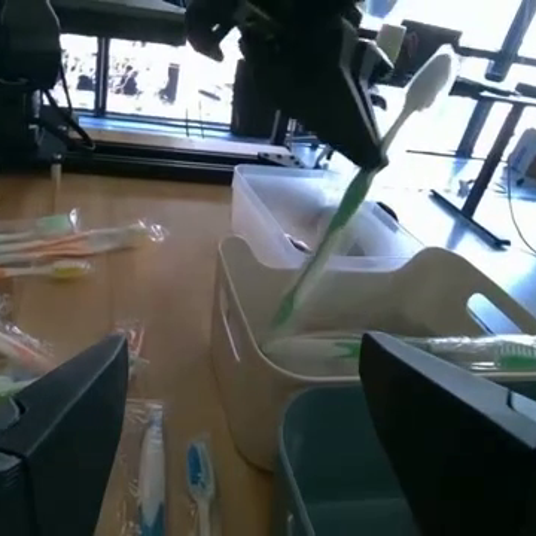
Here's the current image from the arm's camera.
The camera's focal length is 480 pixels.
Is the white bin @ <285, 200> or the beige bin @ <401, 297> located farther from the gripper's fingertips? the white bin
which way from the toothbrush @ <154, 441> is the gripper in the image, left or right? right
Which vertical direction in the image takes the gripper toward the toothbrush @ <154, 441>, down or up? down
is the white bin @ <285, 200> closer to the camera than the toothbrush @ <154, 441> or farther? one word please farther
